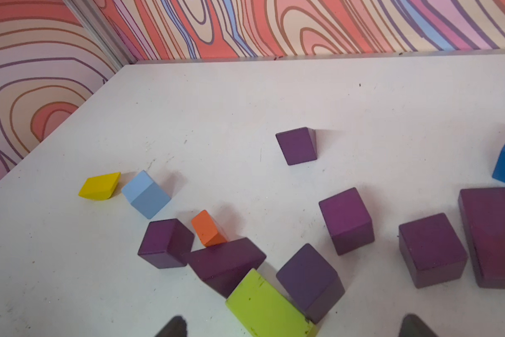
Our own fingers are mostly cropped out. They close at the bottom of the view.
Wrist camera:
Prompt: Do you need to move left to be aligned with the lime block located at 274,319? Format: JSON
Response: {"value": true}

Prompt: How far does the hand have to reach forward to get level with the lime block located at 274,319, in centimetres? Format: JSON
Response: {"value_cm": 6}

